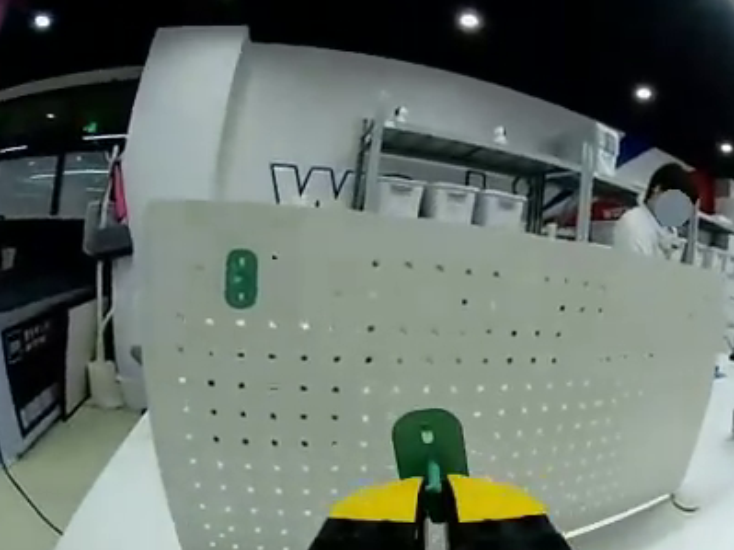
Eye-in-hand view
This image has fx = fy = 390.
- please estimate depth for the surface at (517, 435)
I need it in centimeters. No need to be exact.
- 34 centimeters
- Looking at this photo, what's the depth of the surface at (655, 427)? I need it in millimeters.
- 375 millimeters
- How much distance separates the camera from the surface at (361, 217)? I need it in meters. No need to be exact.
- 0.30 meters
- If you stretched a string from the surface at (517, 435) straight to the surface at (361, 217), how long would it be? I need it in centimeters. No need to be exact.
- 25 centimeters
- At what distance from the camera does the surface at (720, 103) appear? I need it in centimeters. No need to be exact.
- 225 centimeters
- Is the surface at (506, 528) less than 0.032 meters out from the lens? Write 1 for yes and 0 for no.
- 0
